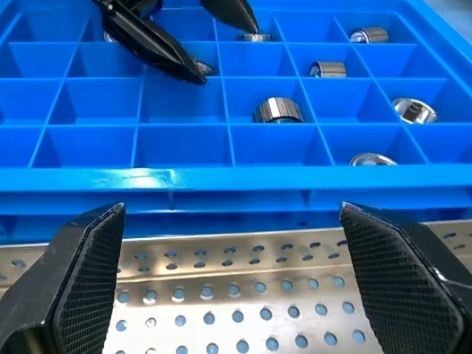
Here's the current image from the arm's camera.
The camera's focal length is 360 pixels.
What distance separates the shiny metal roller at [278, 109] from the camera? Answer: ~23.0 centimetres
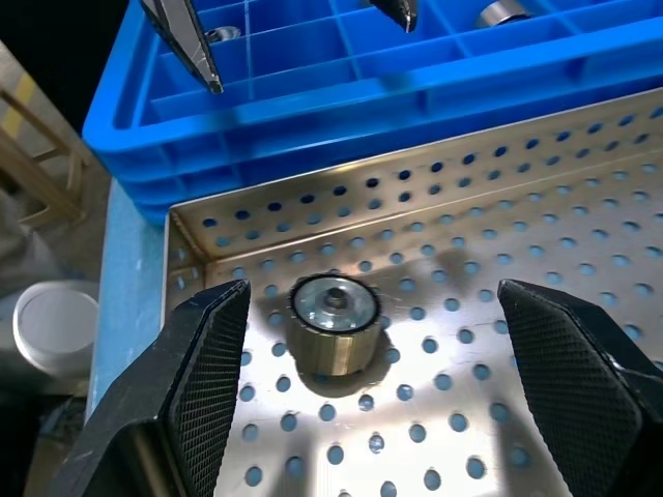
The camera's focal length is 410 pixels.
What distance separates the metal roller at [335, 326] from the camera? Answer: ~13.9 centimetres
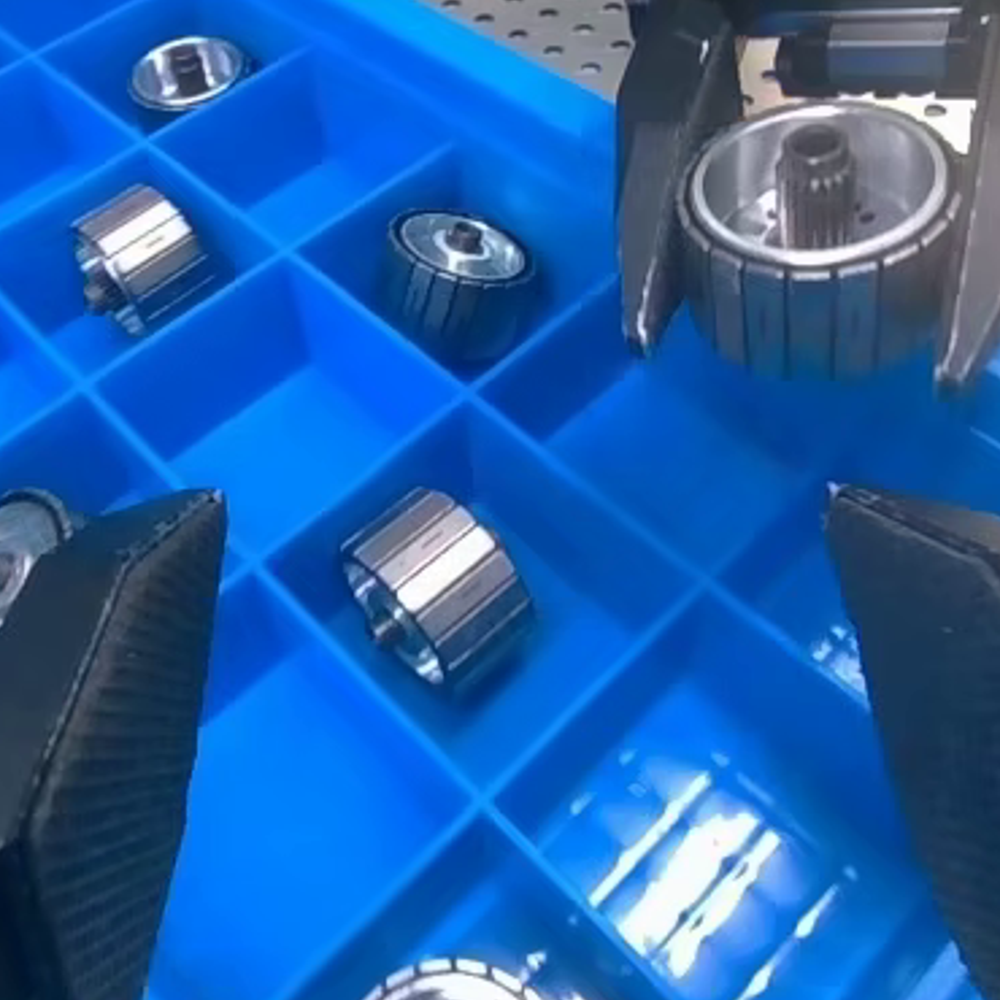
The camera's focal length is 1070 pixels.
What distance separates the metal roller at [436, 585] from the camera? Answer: ~18.1 centimetres
